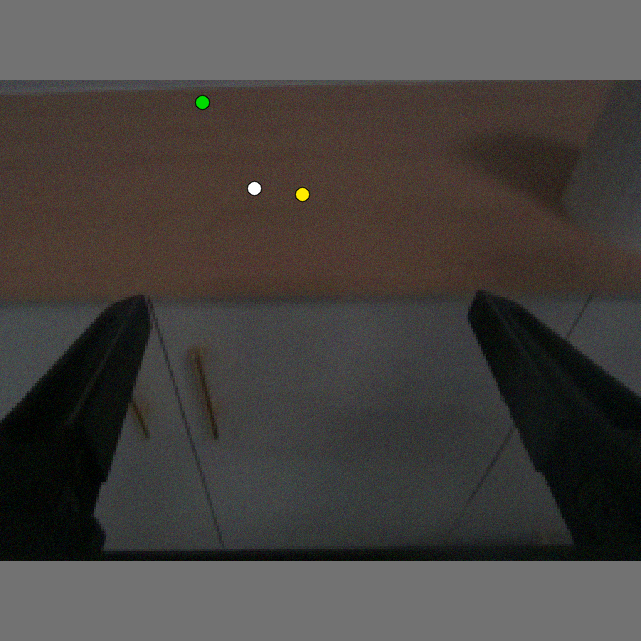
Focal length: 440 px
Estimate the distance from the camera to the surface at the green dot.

around 27.3 in

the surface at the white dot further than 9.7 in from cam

yes

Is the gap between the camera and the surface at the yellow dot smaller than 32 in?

yes

